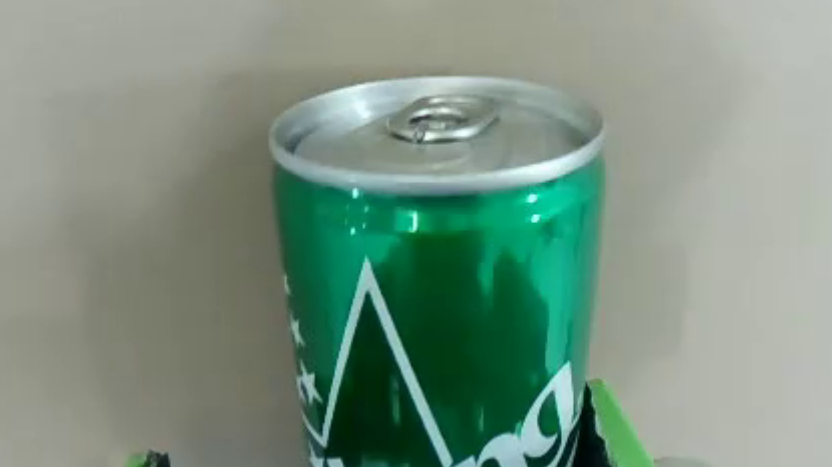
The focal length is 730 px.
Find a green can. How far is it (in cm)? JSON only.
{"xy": [438, 199], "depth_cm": 8.9}
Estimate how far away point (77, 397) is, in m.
0.157
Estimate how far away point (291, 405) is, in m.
0.164
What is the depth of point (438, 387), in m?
0.099
